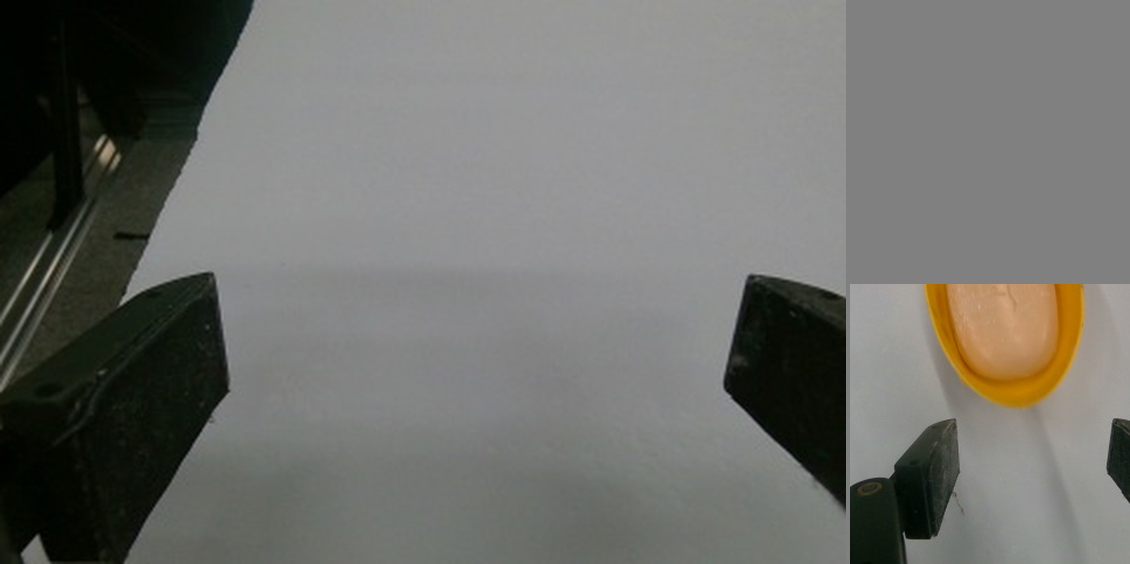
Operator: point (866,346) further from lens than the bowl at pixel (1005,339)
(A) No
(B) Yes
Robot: B
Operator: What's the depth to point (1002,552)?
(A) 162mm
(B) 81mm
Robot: A
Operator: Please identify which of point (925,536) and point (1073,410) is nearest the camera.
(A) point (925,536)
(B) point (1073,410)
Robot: A
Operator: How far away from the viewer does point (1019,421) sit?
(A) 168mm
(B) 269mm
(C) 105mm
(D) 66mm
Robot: A
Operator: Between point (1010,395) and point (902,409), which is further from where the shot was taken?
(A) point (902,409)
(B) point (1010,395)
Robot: A
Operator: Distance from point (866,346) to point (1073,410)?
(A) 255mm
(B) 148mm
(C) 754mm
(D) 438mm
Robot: B
